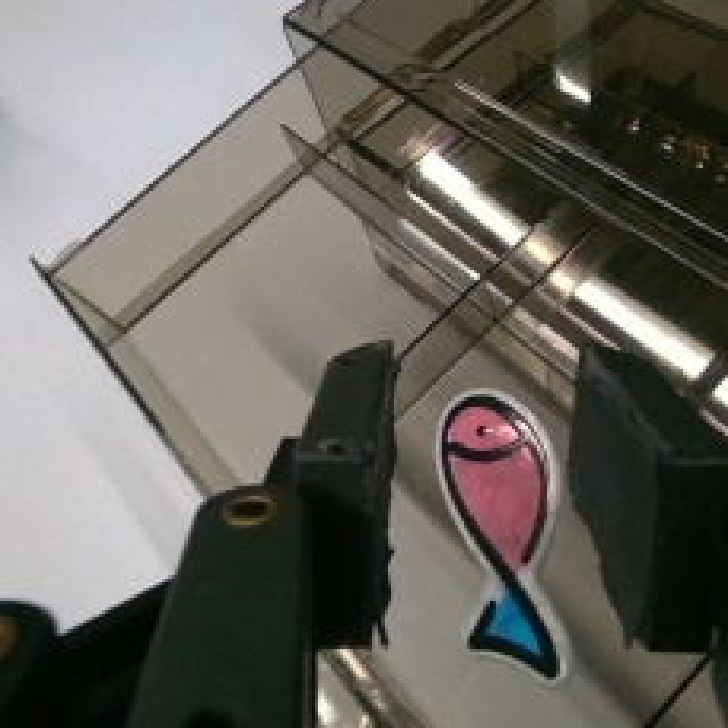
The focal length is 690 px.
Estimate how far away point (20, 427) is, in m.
0.255
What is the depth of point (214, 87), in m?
0.330
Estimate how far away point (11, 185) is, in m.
0.326
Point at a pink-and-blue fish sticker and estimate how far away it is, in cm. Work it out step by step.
Location: (494, 446)
Endpoints: (484, 388), (532, 671)
Apparent size = sqrt((532 - 484)^2 + (671 - 388)^2) = 287 px
True size: about 5.1 cm
Distance = focal length * true size / apparent size = 690 * 5.1 / 287 = 12.3 cm
